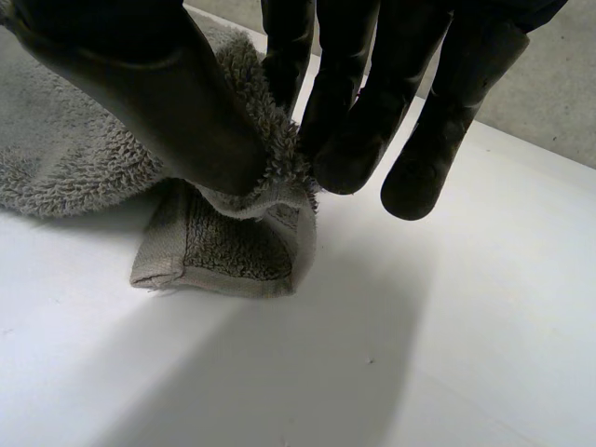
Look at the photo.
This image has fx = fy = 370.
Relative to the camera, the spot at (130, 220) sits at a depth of 6.2 inches.
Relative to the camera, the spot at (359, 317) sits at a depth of 6.0 inches.
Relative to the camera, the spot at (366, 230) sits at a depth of 8.2 inches.
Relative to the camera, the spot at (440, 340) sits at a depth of 6.1 inches.
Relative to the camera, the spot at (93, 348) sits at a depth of 4.5 inches.
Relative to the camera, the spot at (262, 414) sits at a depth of 4.4 inches.
